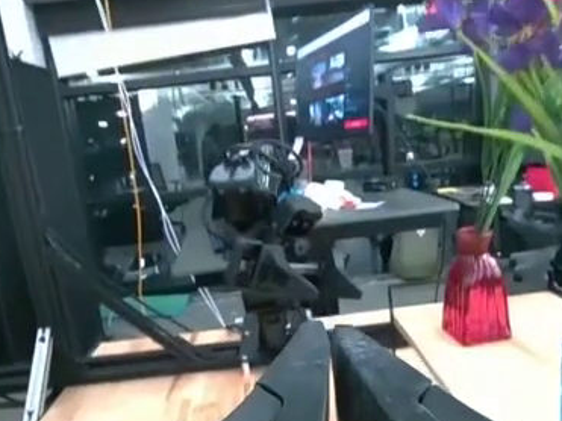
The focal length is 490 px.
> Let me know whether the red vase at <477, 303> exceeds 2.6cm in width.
Yes.
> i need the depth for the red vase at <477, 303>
48.1cm.
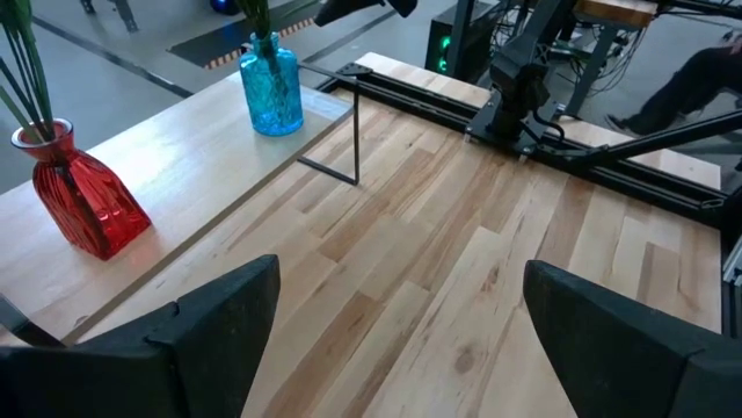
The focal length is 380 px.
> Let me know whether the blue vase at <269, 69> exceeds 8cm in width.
No.
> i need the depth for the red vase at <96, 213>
30.6cm.
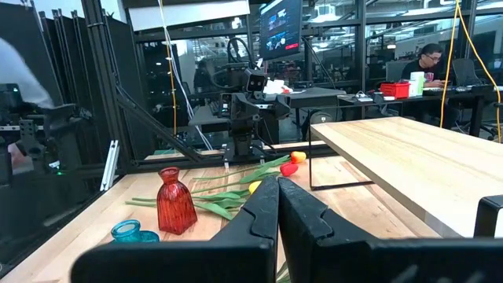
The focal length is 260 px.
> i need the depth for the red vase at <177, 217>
44.7cm.
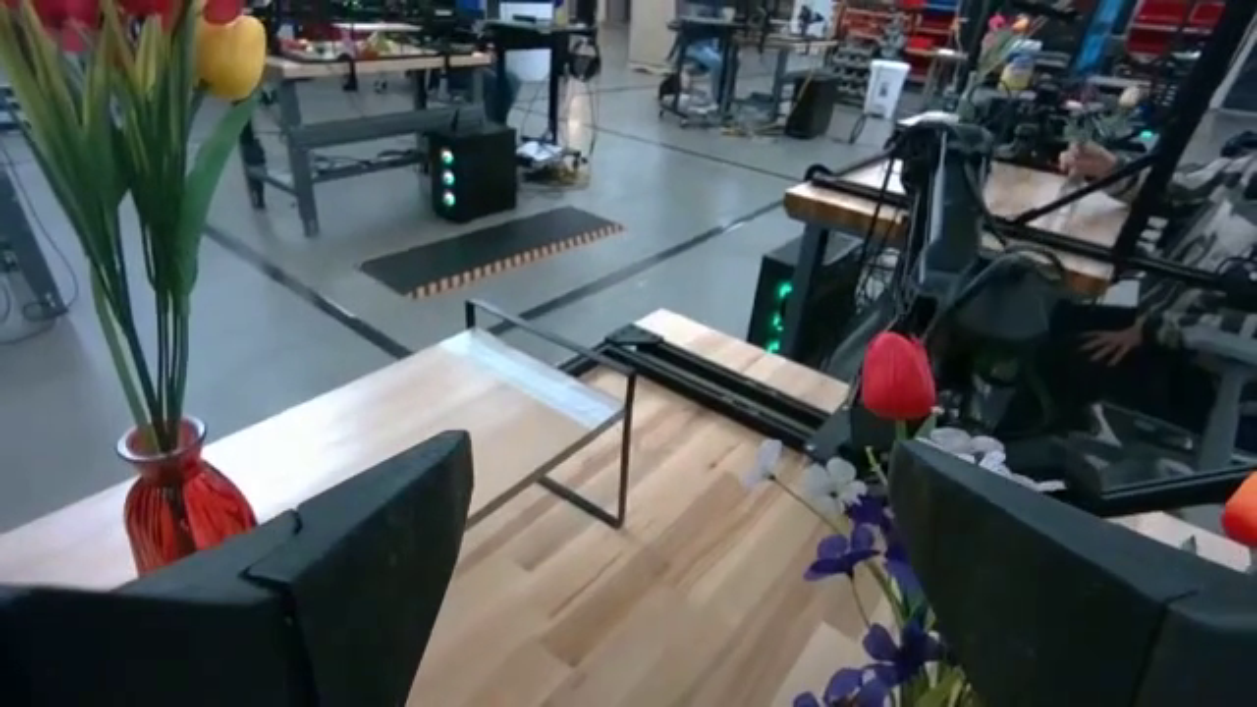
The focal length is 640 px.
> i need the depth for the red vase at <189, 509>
32.1cm.
